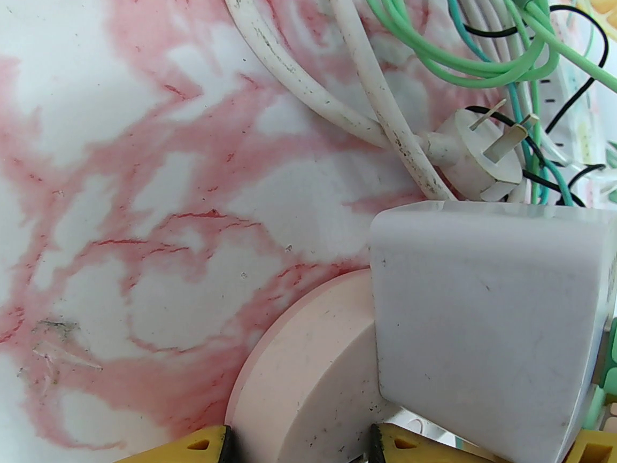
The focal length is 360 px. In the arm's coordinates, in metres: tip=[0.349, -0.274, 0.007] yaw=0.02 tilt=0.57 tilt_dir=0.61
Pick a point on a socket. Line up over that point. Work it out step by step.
Socket: at (308, 373)
Where the gripper would land: (278, 430)
Gap right in the picture ≈ 0.001 m
Gap up in the picture ≈ 0.024 m
Picture right, in the arm's axes = (cos(yaw), sin(yaw)) = (cos(0.02), sin(0.02)) = (1.000, 0.020)
Picture up, in the arm's axes = (-sin(yaw), cos(yaw)) = (-0.020, 1.000)
Move = gap right * picture right + gap up * picture up = 0.001 * (1.000, 0.020) + 0.024 * (-0.020, 1.000) = (0.001, 0.024) m
Target = tip + move = (0.349, -0.274) + (0.001, 0.024) = (0.350, -0.250) m
Length of the move = sqrt(0.001^2 + 0.024^2) = 0.024 m
Already lined up (within 0.02 m)? 0.024 >= 0.02, so no
